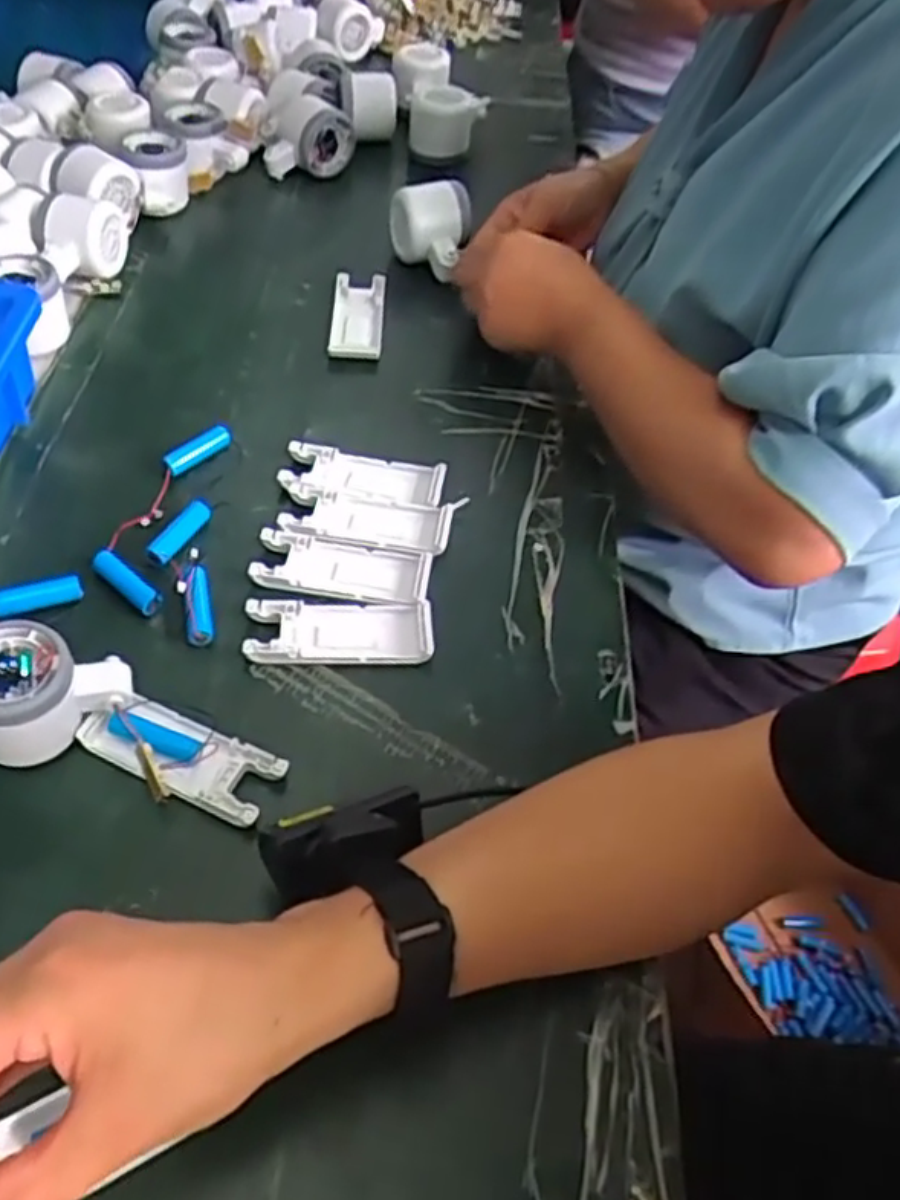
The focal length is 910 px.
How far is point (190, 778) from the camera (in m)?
0.447
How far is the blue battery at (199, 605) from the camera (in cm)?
50.5
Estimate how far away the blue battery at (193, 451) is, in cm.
60.0
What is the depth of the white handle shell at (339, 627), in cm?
50.7
